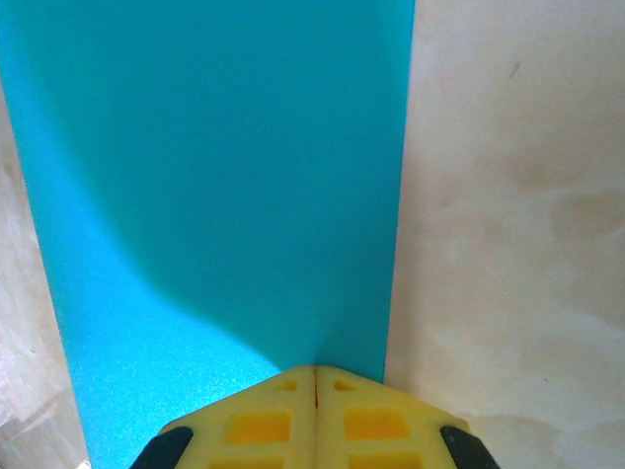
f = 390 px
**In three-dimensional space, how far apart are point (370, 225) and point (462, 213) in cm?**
1.7 cm

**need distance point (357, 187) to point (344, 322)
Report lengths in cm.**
2.9 cm

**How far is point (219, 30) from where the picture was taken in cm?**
8.1 cm

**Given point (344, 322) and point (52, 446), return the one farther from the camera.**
point (52, 446)

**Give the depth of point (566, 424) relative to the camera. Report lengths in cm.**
6.3 cm

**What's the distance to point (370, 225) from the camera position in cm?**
7.5 cm

